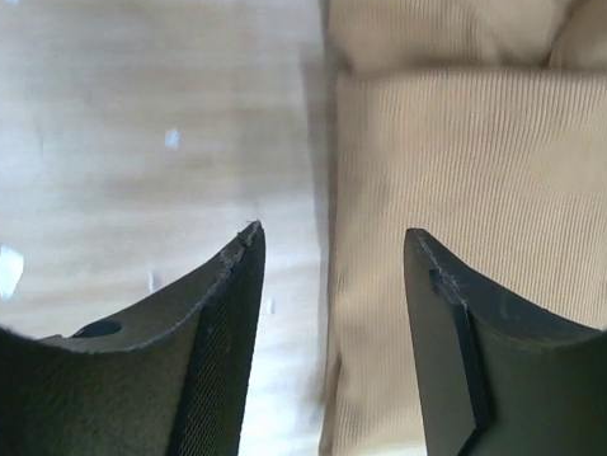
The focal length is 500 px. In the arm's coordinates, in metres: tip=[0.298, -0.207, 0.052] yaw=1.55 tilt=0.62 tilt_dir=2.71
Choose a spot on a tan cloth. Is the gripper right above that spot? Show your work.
Tan cloth: pixel (546, 92)
Spot straight below the gripper: (308, 191)
Offset right in the picture ≈ 0.081 m
Offset up in the picture ≈ 0.037 m
Picture right, in the arm's axes = (cos(yaw), sin(yaw)) = (cos(1.55), sin(1.55)) = (0.021, 1.000)
Picture up, in the arm's axes = (-sin(yaw), cos(yaw)) = (-1.000, 0.021)
Move = offset right × picture right + offset up × picture up = 0.081 × (0.021, 1.000) + 0.037 × (-1.000, 0.021) = (-0.035, 0.082) m
Target = tip + move = (0.298, -0.207) + (-0.035, 0.082) = (0.263, -0.125) m
Distance to move = √((-0.035)² + 0.082²) = 0.089 m
Lined up (within 0.02 m)? 0.089 ≥ 0.02, so no
